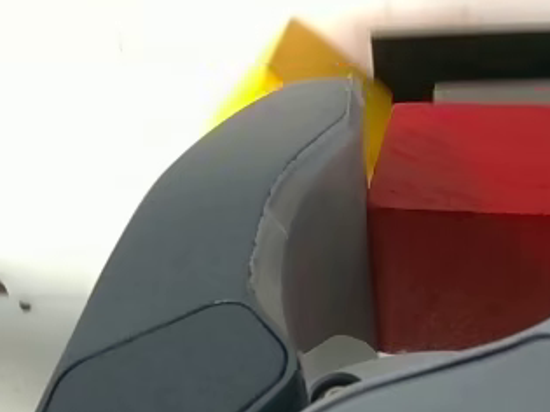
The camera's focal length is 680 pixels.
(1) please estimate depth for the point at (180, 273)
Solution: 83mm
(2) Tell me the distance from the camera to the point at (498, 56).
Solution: 196mm
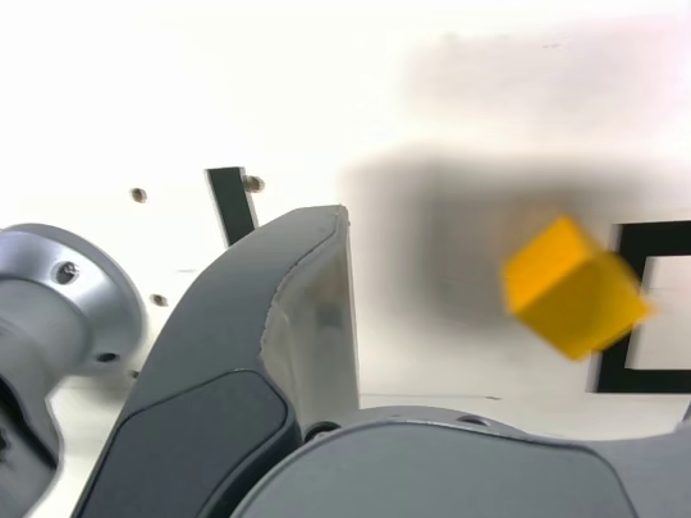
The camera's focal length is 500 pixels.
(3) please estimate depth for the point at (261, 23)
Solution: 207mm
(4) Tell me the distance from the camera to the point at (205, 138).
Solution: 236mm
